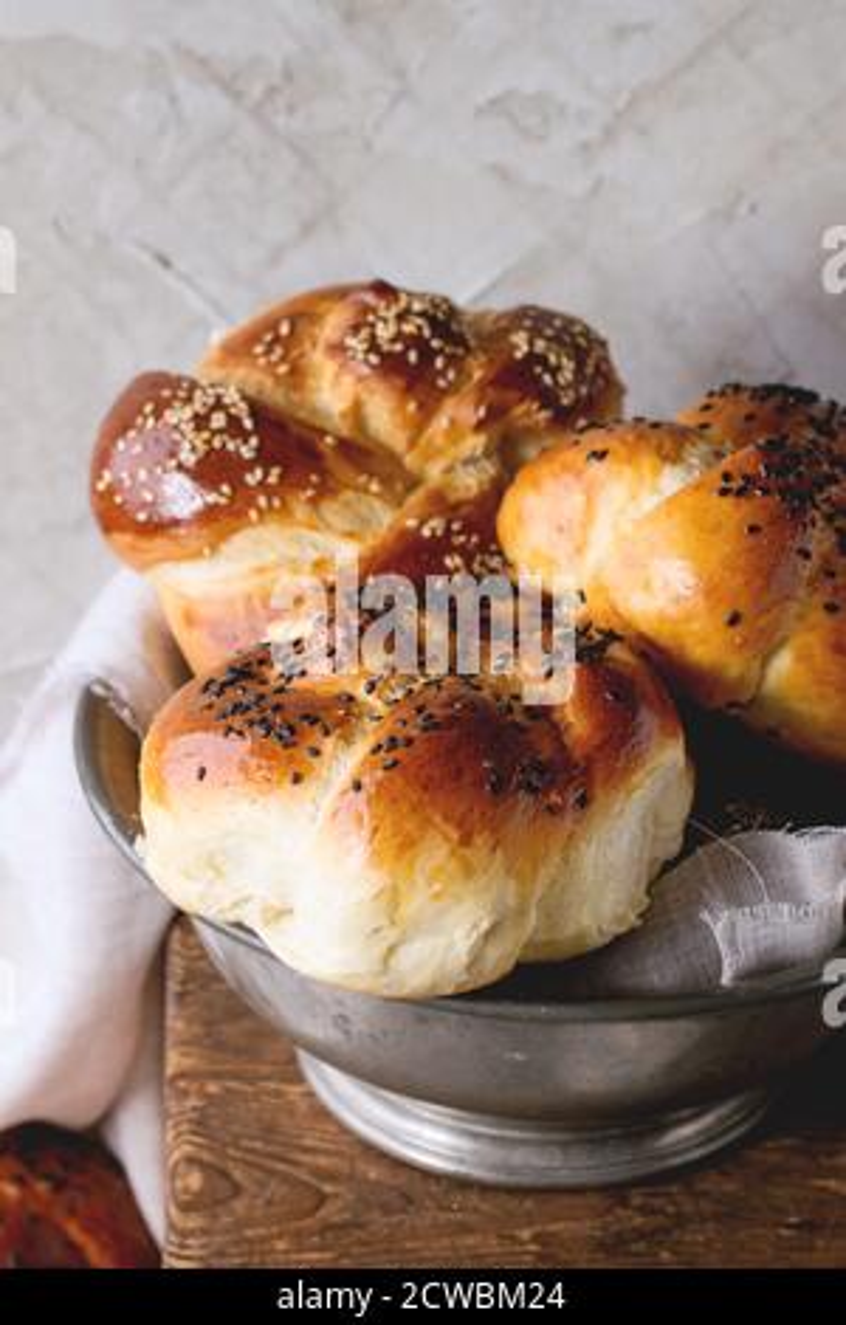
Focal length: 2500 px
Give an estimate of the distance between point (466, 1044) and the baked bun at pixel (418, 816).
a: 0.03 m b: 0.11 m c: 0.02 m d: 0.06 m
d

Can you tell how far the baked bun at pixel (418, 816) is from the camera?
a: 1.00 m b: 0.54 m c: 1.84 m
b

Depth check: which is nearer the camera, point (466, 1044) or point (77, 920)?
a: point (77, 920) b: point (466, 1044)
b

What's the distance to point (838, 511) from the camera position?
a: 0.31 m b: 0.16 m c: 0.61 m
c

